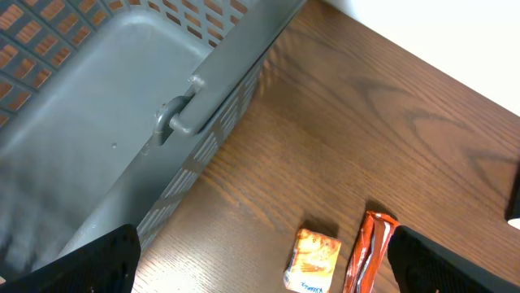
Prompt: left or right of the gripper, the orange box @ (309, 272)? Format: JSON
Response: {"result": "right"}

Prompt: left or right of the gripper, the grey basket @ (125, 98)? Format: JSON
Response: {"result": "left"}

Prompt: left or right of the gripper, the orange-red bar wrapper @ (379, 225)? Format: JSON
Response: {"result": "right"}

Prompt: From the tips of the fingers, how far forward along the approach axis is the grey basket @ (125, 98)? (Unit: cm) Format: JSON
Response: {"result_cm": 29.7}

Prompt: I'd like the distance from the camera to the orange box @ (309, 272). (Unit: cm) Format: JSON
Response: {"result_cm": 32.2}

